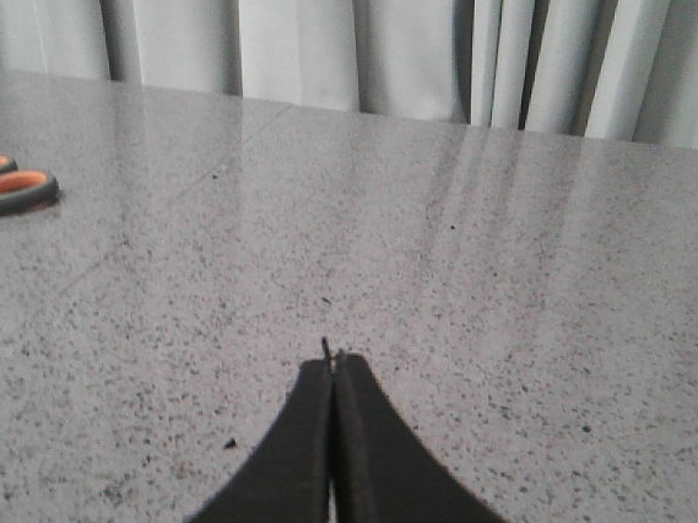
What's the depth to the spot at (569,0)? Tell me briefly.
Along the camera's viewing axis, the spot at (569,0) is 0.548 m out.
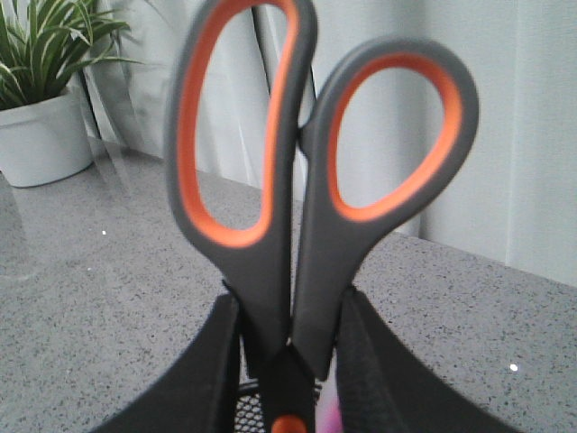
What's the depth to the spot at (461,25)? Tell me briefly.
Along the camera's viewing axis, the spot at (461,25) is 0.356 m out.
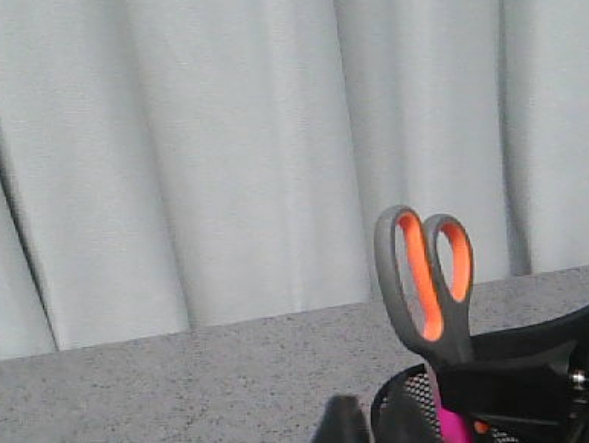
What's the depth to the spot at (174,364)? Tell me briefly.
Along the camera's viewing axis, the spot at (174,364) is 0.597 m out.
